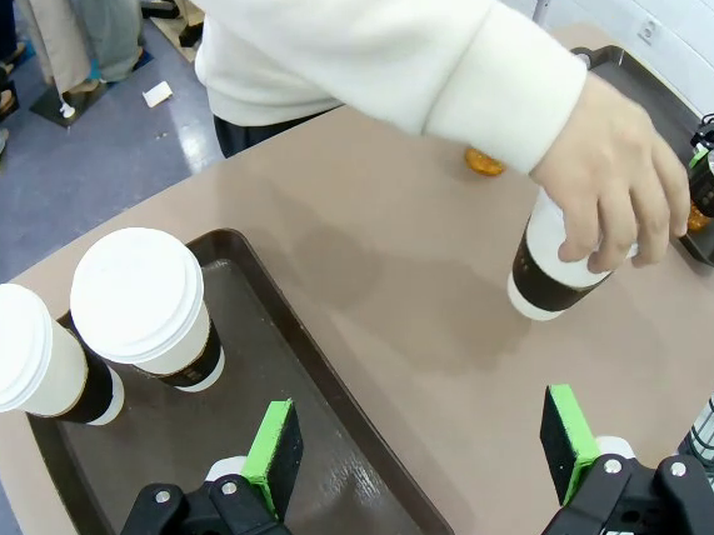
Tell me how far into the scene the surface at (608,198) sits, measured from the camera.
Options: 41.6 centimeters | 24.3 centimeters | 71.2 centimeters | 14.2 centimeters
Answer:
24.3 centimeters
What depth does the camera see the surface at (198,101) at?
Options: 112.7 centimeters | 172.7 centimeters
Answer:
172.7 centimeters
Can you tell how far the surface at (100,421) is from the camera?
Options: 8.1 centimeters | 35.2 centimeters | 73.3 centimeters | 16.9 centimeters
Answer:
35.2 centimeters
